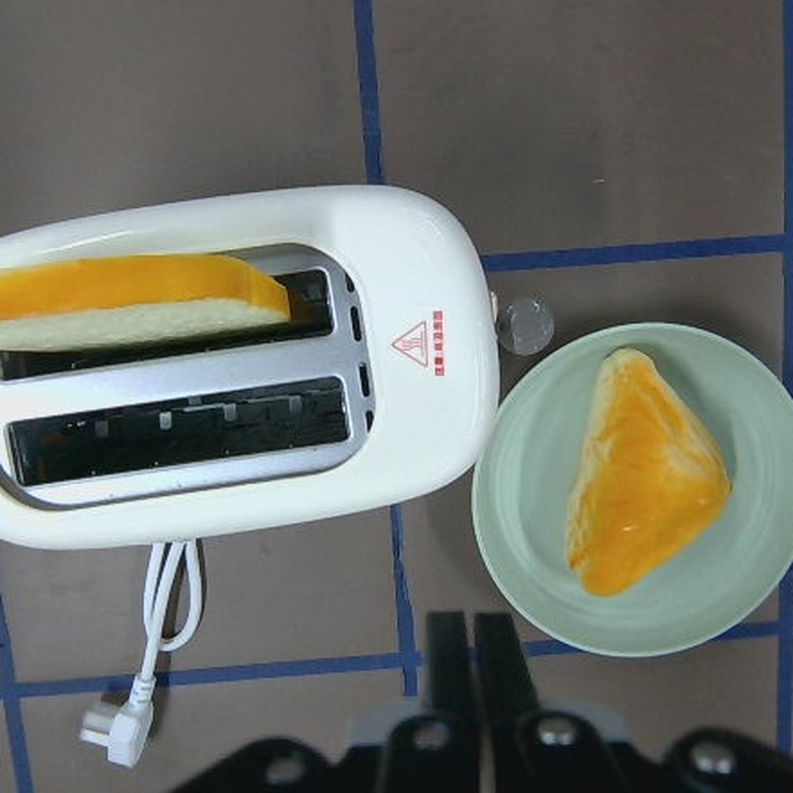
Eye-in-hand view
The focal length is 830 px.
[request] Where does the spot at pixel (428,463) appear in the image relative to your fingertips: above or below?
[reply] above
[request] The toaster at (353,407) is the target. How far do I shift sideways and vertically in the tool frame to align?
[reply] left by 3.4 centimetres, up by 2.5 centimetres
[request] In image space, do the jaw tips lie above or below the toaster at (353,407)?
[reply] below
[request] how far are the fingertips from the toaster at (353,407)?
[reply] 17.5 centimetres
